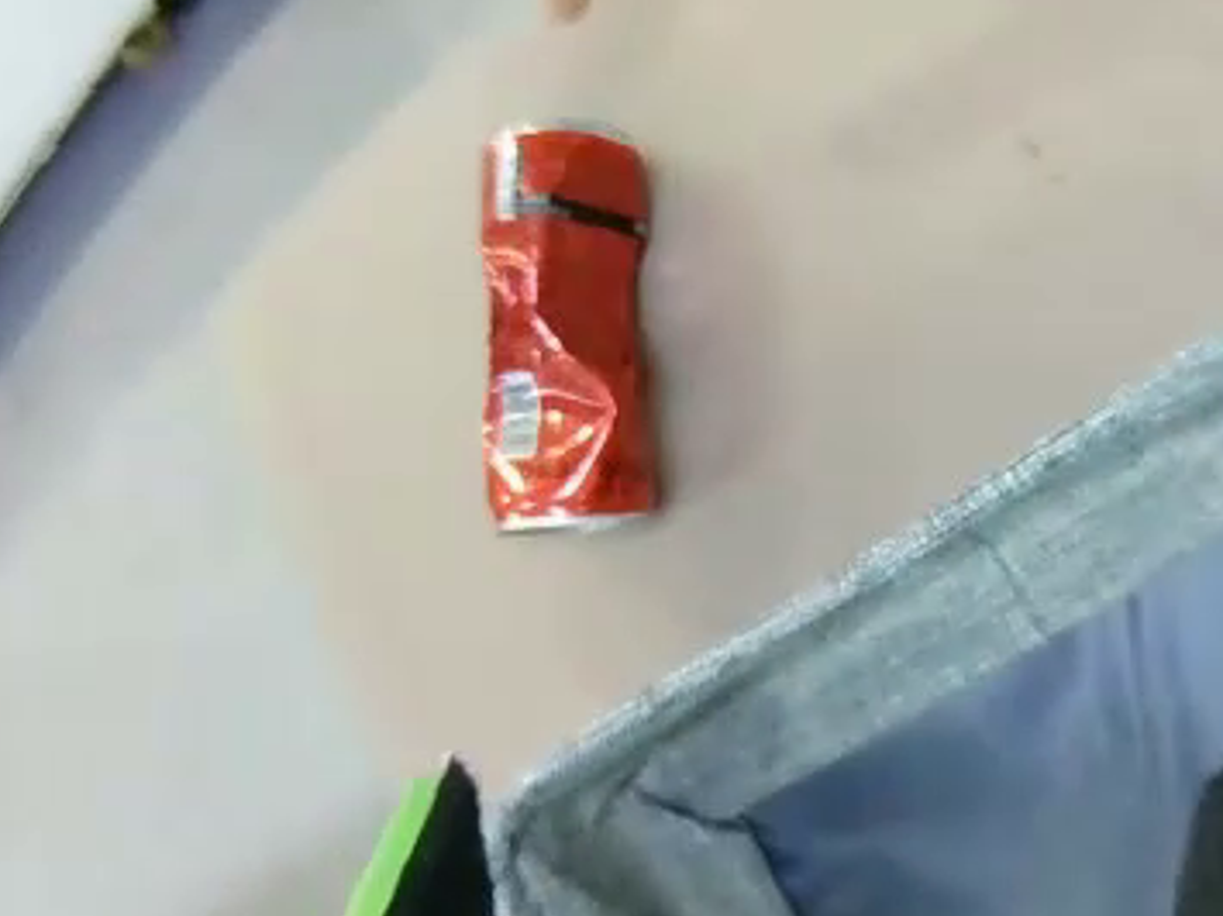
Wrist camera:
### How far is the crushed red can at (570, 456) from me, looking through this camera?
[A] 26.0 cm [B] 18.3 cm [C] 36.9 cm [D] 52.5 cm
C

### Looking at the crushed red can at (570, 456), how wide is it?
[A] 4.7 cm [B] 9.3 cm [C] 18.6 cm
A

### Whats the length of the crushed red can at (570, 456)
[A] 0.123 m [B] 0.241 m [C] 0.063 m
A

